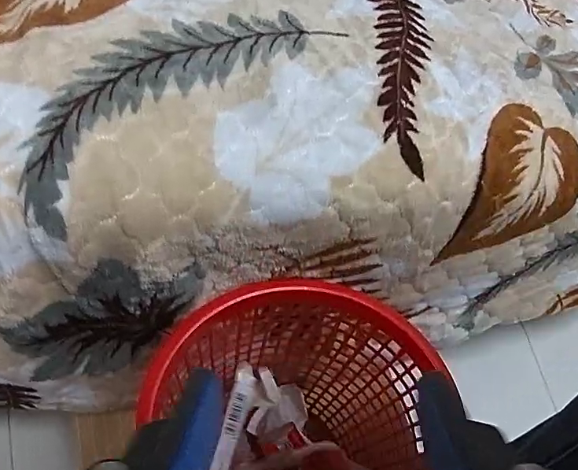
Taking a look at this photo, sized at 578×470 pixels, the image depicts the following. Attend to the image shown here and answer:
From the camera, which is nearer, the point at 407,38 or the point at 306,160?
the point at 306,160

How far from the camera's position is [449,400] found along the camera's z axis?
0.330 ft

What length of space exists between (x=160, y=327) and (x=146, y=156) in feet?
0.411

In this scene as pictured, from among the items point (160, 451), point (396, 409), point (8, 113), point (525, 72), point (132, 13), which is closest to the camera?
point (160, 451)

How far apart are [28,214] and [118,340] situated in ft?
0.417

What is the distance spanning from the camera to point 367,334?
13.63 inches

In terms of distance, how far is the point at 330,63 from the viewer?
1.010ft

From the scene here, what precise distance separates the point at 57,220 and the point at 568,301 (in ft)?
1.747

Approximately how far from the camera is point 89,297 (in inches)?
10.57

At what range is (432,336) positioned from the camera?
1.410 ft

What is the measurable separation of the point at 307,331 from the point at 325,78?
0.186 meters

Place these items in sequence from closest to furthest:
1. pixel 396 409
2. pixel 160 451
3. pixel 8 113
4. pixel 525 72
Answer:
1. pixel 160 451
2. pixel 8 113
3. pixel 396 409
4. pixel 525 72

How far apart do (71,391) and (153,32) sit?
10.92 inches

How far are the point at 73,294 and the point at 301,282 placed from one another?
0.148 m

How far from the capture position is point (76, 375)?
13.05 inches

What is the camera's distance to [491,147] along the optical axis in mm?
321

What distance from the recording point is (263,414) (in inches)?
16.29

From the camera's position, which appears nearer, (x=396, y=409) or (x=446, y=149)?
(x=446, y=149)

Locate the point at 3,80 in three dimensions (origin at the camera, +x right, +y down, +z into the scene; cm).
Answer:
(-16.4, -8.9, 23.1)

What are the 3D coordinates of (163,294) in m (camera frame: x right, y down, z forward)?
(-0.076, 0.035, 0.286)

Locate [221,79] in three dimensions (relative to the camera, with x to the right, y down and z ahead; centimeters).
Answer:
(-4.1, -9.3, 27.6)

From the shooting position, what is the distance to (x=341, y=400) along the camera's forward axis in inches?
16.06

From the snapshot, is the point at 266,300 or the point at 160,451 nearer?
the point at 160,451
